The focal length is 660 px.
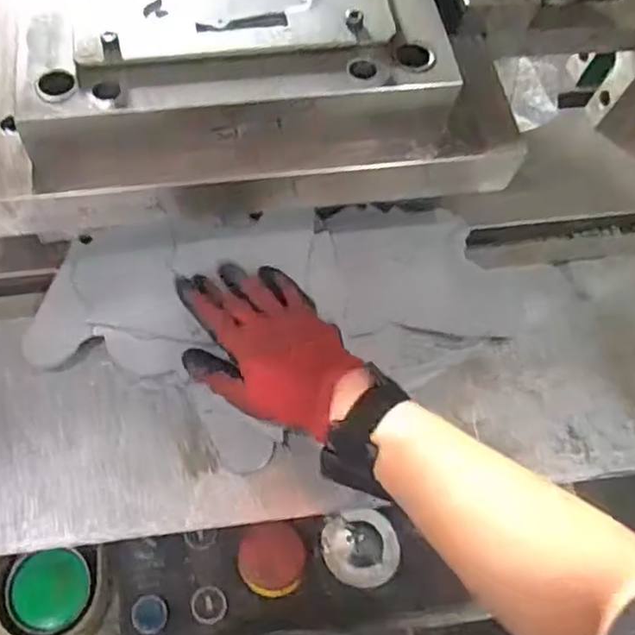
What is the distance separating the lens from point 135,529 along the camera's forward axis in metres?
0.518

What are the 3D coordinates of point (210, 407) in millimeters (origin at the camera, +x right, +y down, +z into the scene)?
(-90, 75, 545)

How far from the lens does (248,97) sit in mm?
460

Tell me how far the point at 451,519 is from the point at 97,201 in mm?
332

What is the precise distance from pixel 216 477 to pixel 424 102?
1.097ft

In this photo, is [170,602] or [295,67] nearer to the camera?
[295,67]

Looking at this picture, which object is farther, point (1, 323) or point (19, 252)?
point (19, 252)

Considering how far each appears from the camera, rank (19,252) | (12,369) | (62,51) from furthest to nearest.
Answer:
1. (19,252)
2. (12,369)
3. (62,51)

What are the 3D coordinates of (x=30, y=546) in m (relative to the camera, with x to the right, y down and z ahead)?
(-0.229, 0.183, 0.505)

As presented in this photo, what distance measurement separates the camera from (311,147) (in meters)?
0.500

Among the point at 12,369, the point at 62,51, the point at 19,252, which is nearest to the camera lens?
the point at 62,51

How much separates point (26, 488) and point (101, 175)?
0.862 ft

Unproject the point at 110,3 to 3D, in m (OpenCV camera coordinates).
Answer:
(-0.156, -0.237, 0.472)

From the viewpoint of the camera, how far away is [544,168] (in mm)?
717

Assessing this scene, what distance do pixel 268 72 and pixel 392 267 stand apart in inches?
8.64

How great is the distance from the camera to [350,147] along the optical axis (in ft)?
1.669

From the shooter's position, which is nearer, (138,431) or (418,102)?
(418,102)

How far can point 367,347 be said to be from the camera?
57.1cm

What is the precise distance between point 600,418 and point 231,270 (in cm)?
34.4

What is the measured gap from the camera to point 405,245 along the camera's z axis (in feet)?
2.046

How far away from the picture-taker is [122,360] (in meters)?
0.550

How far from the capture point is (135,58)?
455 millimetres

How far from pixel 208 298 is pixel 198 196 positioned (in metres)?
0.083
